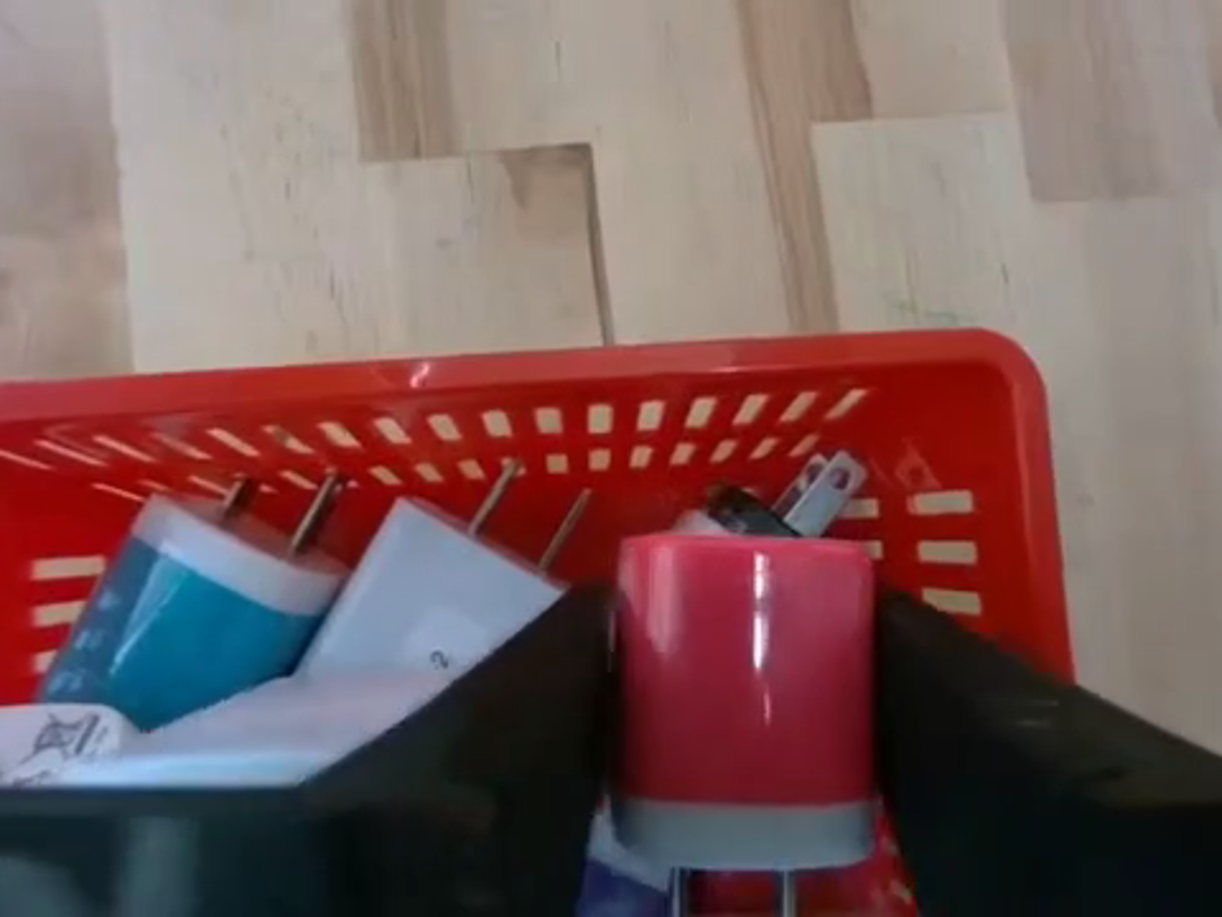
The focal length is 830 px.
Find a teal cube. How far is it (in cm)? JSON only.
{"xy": [169, 612], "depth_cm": 11.2}
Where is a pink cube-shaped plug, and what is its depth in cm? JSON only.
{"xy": [747, 694], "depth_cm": 8.6}
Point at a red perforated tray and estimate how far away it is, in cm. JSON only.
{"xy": [996, 485], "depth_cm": 10.5}
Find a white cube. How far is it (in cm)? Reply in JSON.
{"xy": [436, 599], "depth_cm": 11.4}
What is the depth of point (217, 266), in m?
0.15
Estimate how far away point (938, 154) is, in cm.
16.3
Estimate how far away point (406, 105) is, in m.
0.15
